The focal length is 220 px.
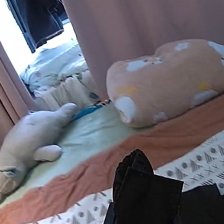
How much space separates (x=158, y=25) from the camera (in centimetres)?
123.4

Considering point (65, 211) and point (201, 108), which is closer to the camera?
point (65, 211)

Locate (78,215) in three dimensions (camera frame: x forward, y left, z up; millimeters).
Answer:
(555, 98, -277)

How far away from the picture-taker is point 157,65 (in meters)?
0.858

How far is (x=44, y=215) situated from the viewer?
624mm

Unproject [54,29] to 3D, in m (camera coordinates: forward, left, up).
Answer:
(1.569, 0.435, 0.632)

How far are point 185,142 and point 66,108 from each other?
2.452 ft

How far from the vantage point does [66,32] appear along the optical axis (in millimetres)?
1744

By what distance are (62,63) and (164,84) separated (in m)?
0.881

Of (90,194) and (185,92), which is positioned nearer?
(90,194)

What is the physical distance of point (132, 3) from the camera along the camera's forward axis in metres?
1.193

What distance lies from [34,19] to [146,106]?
3.821ft

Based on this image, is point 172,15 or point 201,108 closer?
point 201,108

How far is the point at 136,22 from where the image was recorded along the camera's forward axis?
1233mm

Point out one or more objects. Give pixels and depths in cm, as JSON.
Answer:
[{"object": "peach pillow", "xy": [177, 76], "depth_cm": 79.3}, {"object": "grey plush toy", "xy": [23, 149], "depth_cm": 95.9}]

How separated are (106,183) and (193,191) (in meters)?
0.273

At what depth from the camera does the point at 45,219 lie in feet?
1.986

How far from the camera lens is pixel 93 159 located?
0.794m
